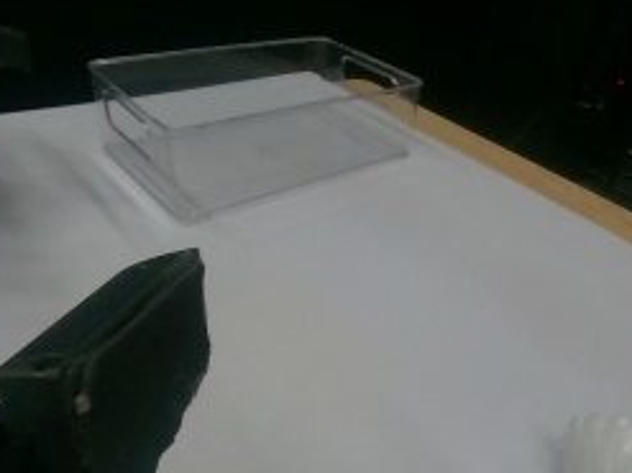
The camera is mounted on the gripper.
In this image, is the point at (405,93) over 22 centimetres away from the camera? Answer: Yes
Checking: how far is the point at (564,14) from my camera right now? Answer: 157.5 centimetres
Tell me the distance between the camera and the point at (543,310). Answer: 37.5 centimetres
How far off is the point at (377,392) from whoever took this picture? Answer: 31.0 centimetres
Checking: how far is the point at (446,471) from my camera right now? Answer: 27.0 centimetres
What depth does the camera see the point at (533,453) at? Answer: 27.9 centimetres
What's the depth of the point at (530,182) in this frame? Answer: 56.9 centimetres
